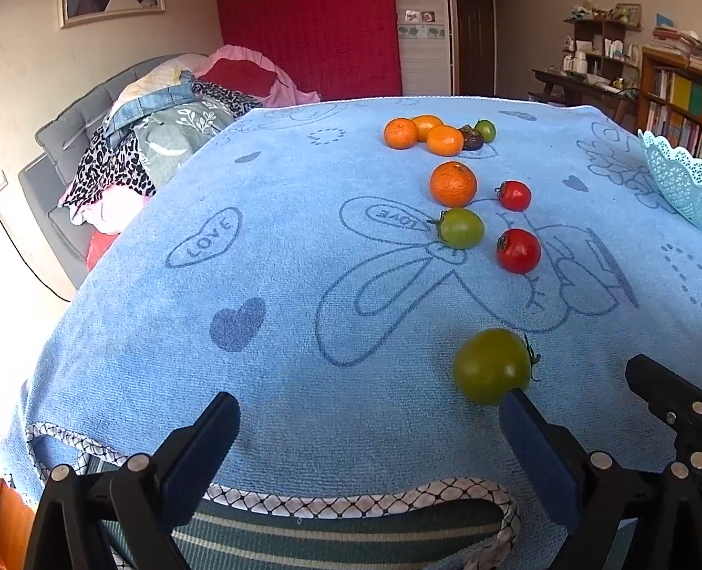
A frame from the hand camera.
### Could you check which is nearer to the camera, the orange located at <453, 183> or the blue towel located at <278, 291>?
The blue towel

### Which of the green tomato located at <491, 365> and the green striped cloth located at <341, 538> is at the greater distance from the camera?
The green tomato

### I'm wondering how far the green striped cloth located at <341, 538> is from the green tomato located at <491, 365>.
89 mm

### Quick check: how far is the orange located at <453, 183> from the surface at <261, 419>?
208 mm

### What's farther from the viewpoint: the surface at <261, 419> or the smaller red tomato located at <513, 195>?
The smaller red tomato located at <513, 195>

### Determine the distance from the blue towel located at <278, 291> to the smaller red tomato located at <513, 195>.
194 mm

